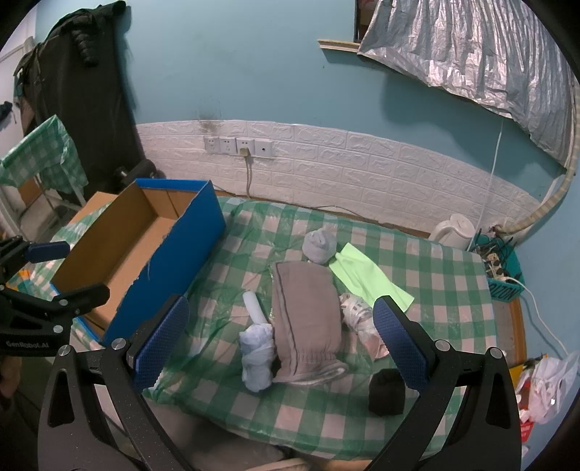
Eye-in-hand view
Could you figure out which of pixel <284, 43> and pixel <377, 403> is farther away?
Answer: pixel <284, 43>
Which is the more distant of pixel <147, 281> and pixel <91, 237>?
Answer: pixel <91, 237>
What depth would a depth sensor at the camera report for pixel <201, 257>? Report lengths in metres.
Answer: 0.371
